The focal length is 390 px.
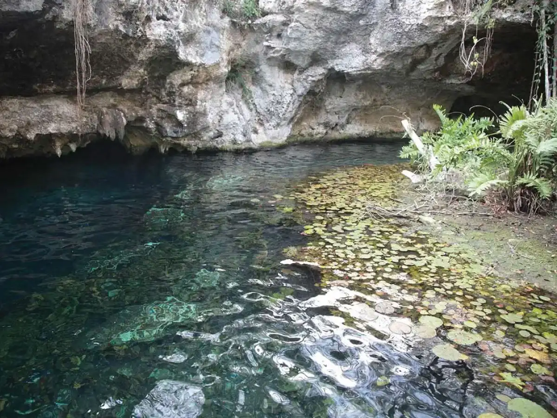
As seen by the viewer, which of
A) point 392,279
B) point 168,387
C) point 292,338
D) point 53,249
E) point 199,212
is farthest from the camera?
point 199,212

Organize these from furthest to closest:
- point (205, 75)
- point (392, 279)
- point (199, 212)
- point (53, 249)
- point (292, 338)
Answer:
point (205, 75) → point (199, 212) → point (53, 249) → point (392, 279) → point (292, 338)

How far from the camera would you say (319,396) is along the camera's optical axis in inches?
97.5

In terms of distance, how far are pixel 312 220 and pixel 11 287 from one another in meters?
3.67

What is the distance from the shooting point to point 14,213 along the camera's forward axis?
19.1 feet

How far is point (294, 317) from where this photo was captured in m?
3.32

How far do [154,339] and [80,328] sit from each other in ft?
2.09

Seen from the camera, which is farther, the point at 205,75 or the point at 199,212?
the point at 205,75

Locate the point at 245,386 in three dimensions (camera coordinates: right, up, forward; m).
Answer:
(-0.22, -1.17, 2.55)

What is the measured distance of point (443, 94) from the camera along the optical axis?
43.2 feet

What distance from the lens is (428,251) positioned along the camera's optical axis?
4535mm

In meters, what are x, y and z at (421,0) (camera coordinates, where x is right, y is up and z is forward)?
(3.39, 4.94, 9.20)

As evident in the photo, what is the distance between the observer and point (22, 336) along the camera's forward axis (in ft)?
9.74

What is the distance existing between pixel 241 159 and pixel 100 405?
26.2 feet

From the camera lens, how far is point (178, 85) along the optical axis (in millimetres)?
9289

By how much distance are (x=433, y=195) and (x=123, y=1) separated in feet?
21.7

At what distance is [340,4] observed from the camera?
9.70 meters

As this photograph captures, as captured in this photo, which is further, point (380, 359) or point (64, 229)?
point (64, 229)

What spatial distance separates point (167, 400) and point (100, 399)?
0.42 metres

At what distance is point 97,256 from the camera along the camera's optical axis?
4.48 m

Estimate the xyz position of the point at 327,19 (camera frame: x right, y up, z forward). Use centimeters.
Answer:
(127, 486, 997)

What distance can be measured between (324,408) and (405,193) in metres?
5.10

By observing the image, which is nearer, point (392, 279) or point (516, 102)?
point (392, 279)
